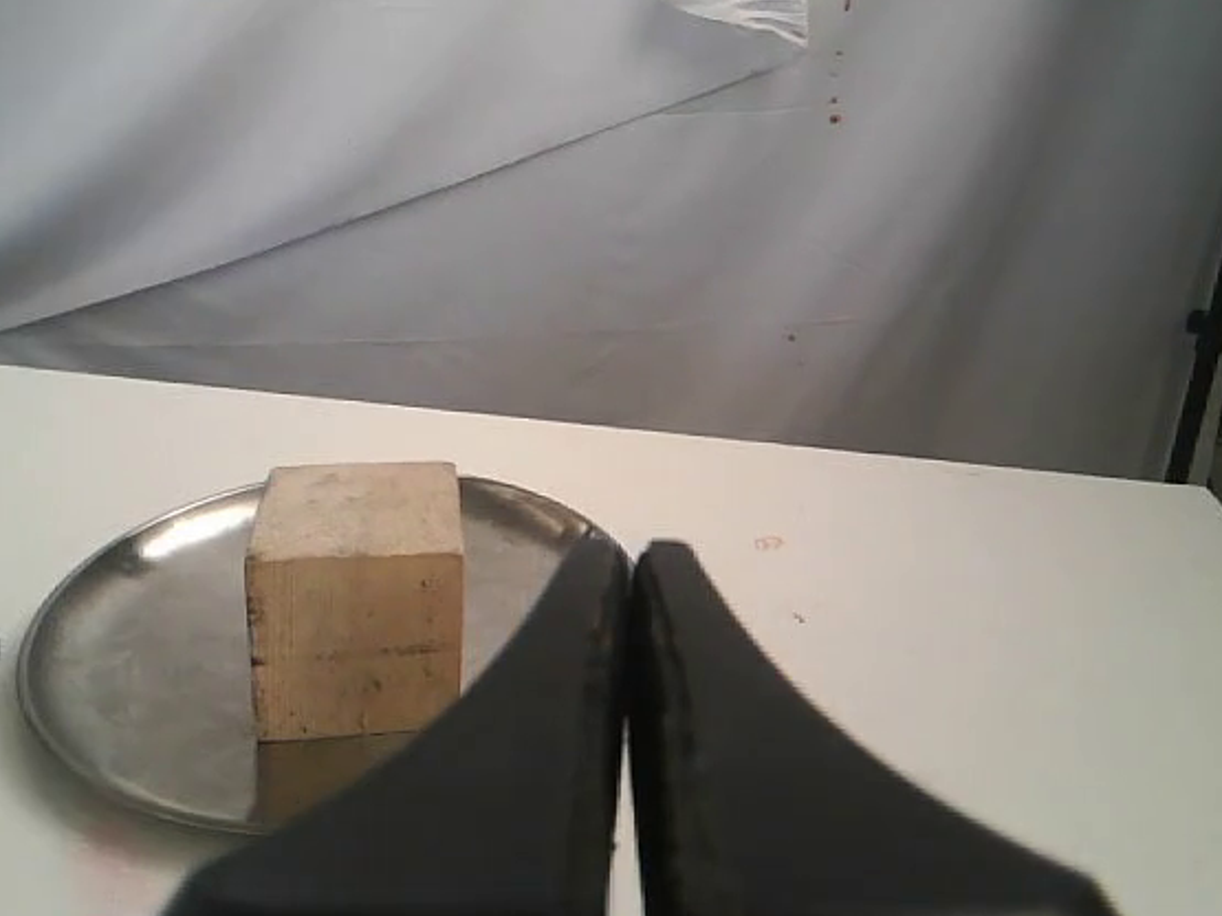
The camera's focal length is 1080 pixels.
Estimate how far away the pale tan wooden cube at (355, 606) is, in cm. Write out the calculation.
True span ≈ 10.6 cm
Edges: (348, 466), (363, 732)
Span in pixels = √((363 - 348)² + (732 - 466)²) = 266 px
Distance from the camera = focal length · true span / span in pixels = 1080 · 10.6 / 266 = 43.0 cm
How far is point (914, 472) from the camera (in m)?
0.683
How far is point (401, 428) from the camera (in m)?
0.700
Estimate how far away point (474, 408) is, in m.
1.298
